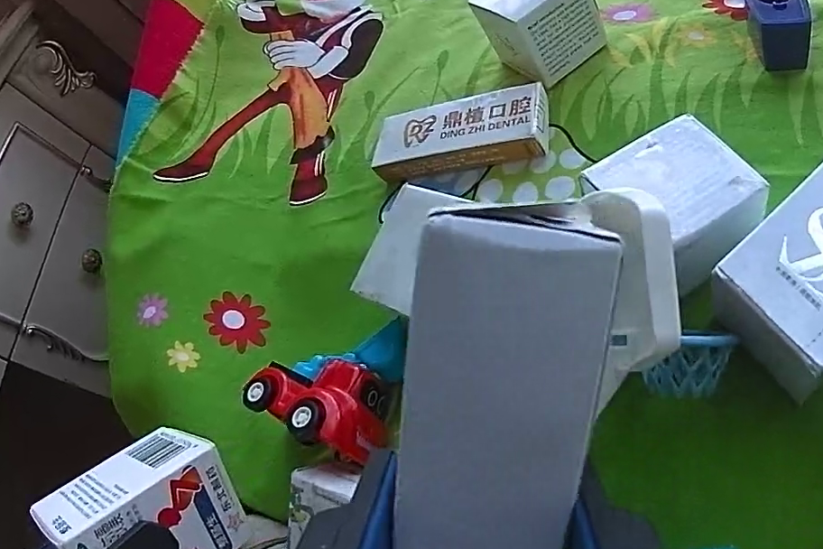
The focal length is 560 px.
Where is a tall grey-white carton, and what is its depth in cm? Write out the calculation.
Location: (509, 372)
Opposite edges: (402, 410), (588, 436)
Apparent size = sqrt((588 - 402)^2 + (436 - 410)^2) = 188 px
Physical size ≈ 3.4 cm
Distance from the camera = focal length * physical size / apparent size = 560 * 3.4 / 188 = 10.1 cm
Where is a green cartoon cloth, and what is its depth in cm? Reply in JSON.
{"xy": [744, 525], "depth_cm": 14.2}
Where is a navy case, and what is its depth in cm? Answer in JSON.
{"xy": [775, 10], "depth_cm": 17.7}
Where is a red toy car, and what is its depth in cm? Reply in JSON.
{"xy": [319, 404], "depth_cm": 18.1}
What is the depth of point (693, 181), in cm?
15.2
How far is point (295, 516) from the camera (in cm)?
17.6
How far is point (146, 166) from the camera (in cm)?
28.0
